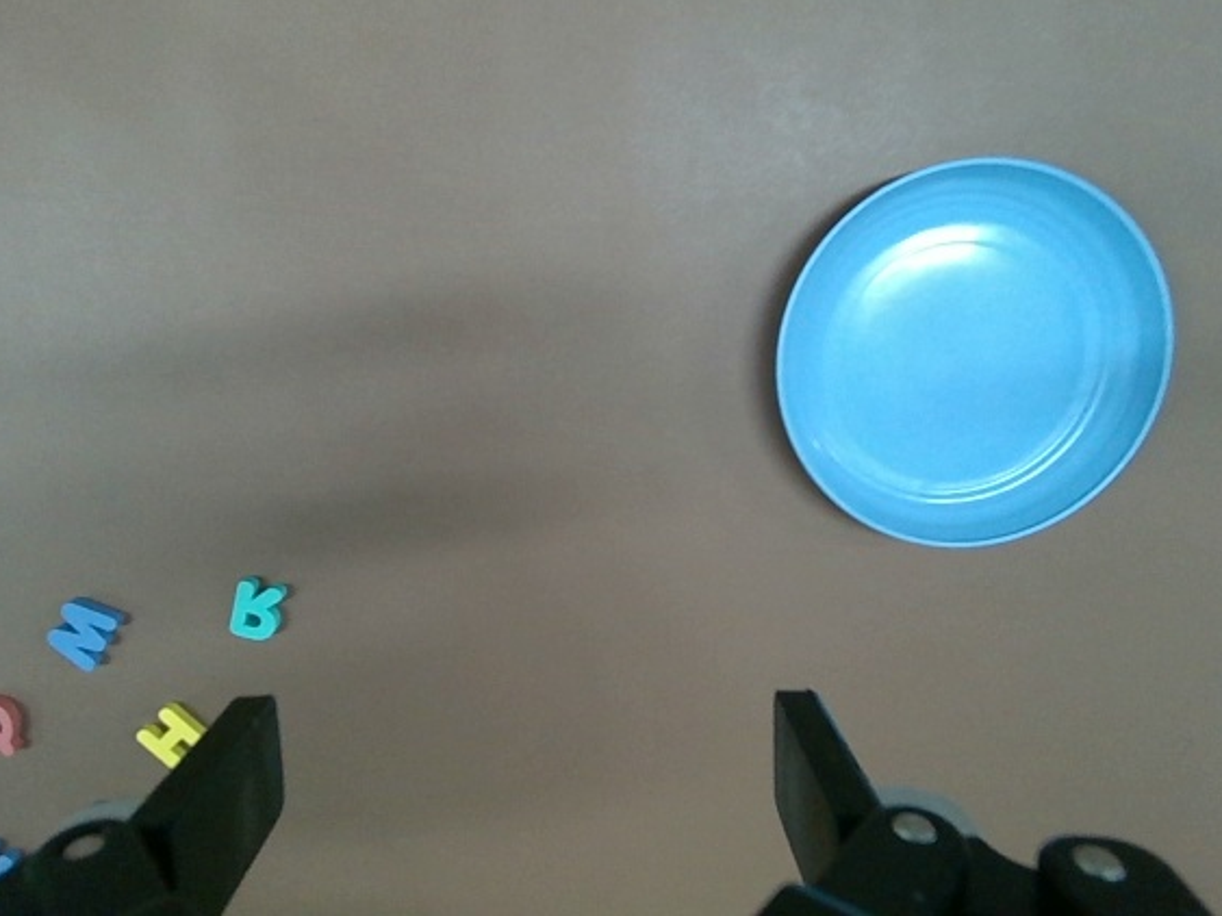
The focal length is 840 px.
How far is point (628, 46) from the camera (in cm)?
41.5
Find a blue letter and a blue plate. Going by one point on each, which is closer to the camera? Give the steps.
Blue letter: pixel (85, 634), depth ≈ 47.9 cm
Blue plate: pixel (977, 339), depth ≈ 43.5 cm
Compare the depths: 43.5 < 47.9
Closer: blue plate
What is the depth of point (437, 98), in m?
0.42
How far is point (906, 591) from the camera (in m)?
0.47
